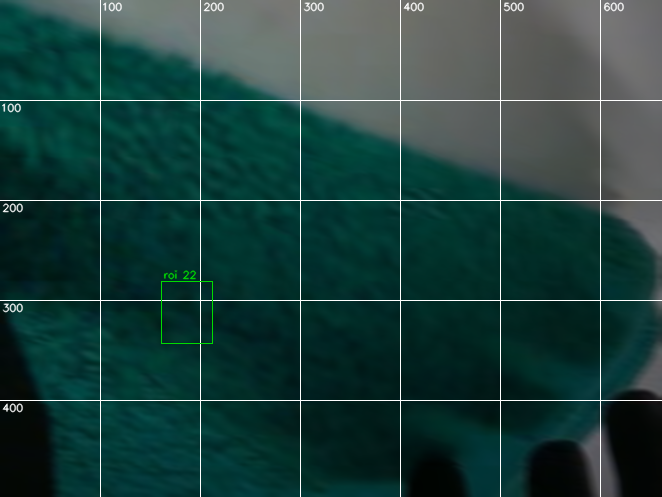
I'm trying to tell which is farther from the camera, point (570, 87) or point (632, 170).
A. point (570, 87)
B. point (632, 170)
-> B.
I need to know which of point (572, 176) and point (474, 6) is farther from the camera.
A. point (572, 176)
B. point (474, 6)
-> A.
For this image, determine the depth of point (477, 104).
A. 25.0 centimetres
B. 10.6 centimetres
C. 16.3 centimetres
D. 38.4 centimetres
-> C.
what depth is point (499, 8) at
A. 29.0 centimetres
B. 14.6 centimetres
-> B.
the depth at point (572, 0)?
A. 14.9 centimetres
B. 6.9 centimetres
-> A.
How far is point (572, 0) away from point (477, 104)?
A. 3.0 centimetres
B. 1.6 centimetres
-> A.
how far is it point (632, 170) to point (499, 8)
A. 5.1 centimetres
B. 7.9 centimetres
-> B.
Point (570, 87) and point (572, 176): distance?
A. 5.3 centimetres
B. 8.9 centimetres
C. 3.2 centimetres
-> C.
